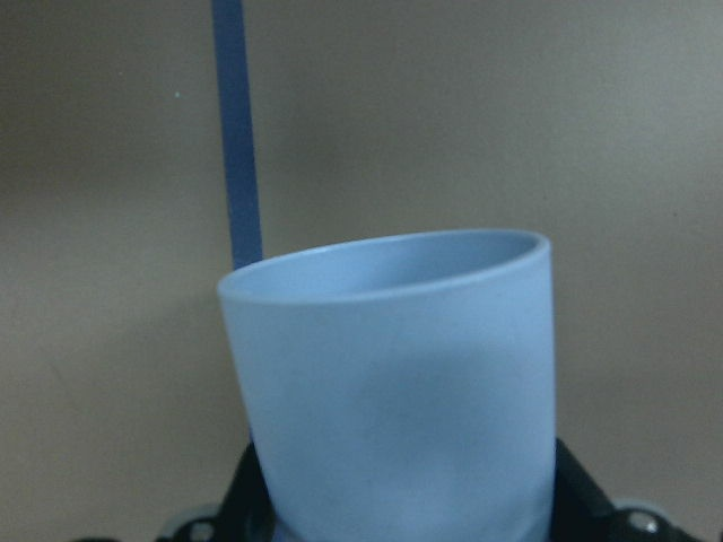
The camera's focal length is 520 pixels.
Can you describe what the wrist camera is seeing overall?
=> A pale blue, open-topped container shaped like a cup fills the lower middle of the view, with dark gripper parts on either side of it. Behind it is a plain brownish-grey surface with a dark blue strip running across it. The lighting is fairly dim.
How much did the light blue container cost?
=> The photo can't show that.
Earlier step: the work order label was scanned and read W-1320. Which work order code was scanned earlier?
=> W-1320
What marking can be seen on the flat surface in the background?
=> A straight dark blue stripe
Which has the lower depth value, the cup located at (397, 384) or the spot at (661, 361)? Answer in a sentence.
=> Looking at the cup located at (397, 384) and the spot at (661, 361), the camera sits closer to the cup located at (397, 384).
Can you measure the cup located at (397, 384) to the spot at (445, 27)? Give it in metres. Answer in a sentence.
=> Between the cup located at (397, 384) and the spot at (445, 27), the distance is 0.132 m.
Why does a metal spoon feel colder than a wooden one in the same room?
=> Metal conducts heat away from your hand faster than wood does.
